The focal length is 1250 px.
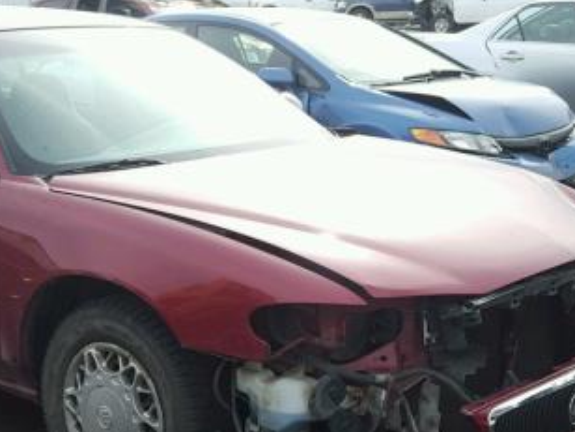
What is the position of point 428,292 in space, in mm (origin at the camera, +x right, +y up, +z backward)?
(371, -204, -3347)

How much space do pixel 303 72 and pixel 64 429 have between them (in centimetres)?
496

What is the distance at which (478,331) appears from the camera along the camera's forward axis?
12.1 ft

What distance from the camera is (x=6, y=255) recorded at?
4002 millimetres

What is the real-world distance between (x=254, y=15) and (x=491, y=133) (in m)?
1.95

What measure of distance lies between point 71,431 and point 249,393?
0.76 metres

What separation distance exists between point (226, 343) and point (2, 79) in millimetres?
1567

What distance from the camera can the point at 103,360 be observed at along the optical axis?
3.81 m

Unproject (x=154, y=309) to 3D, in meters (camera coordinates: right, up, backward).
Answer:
(-0.39, -0.27, -3.63)

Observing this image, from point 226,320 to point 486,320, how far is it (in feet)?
2.56

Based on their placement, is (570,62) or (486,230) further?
(570,62)

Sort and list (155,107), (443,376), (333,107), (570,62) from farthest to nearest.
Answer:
1. (570,62)
2. (333,107)
3. (155,107)
4. (443,376)

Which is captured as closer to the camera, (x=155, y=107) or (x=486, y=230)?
(x=486, y=230)

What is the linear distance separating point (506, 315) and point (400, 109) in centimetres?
465

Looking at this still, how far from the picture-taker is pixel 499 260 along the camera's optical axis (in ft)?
11.8

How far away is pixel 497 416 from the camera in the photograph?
3.39 metres

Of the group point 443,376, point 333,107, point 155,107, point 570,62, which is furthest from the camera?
point 570,62

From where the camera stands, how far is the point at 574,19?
463 inches

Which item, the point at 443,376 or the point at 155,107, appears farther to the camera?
the point at 155,107

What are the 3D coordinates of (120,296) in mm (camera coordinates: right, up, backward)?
(-513, -247, -3801)

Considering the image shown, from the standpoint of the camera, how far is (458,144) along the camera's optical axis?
8125mm

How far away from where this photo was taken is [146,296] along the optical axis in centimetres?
359

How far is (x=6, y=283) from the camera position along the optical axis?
13.2ft
